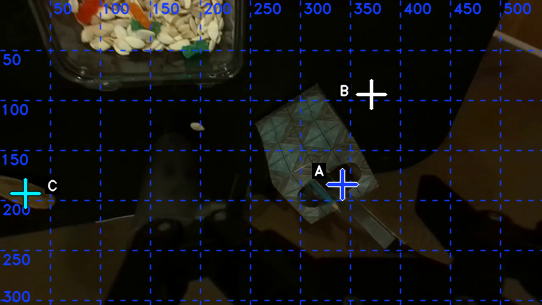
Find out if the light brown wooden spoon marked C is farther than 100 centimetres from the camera no
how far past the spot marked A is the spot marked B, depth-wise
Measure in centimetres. 7.4 centimetres
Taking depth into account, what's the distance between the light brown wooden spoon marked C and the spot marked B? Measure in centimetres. 54.1 centimetres
